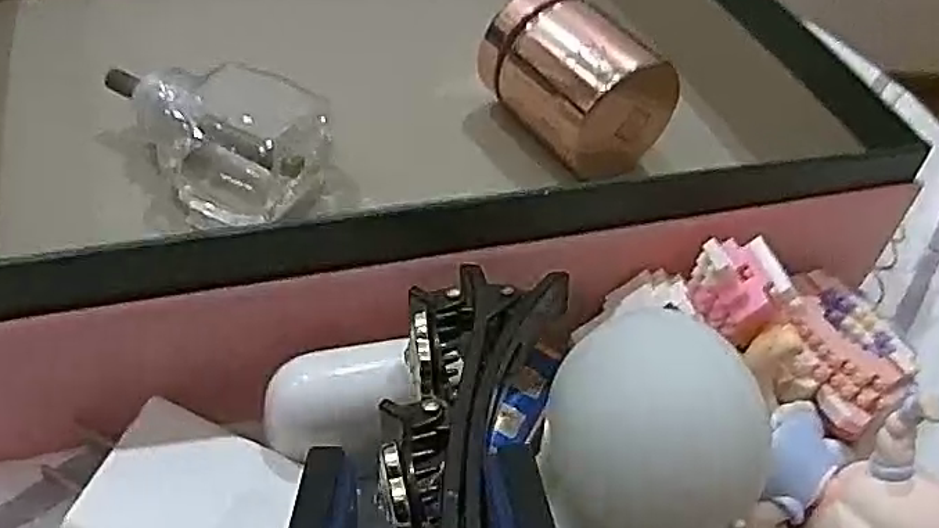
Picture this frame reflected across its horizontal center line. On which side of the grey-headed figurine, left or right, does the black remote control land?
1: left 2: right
1

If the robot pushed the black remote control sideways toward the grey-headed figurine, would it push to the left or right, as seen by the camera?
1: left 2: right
2

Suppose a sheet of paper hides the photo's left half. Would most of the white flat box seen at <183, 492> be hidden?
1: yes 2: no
1

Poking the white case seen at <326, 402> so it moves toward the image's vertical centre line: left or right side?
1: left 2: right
1

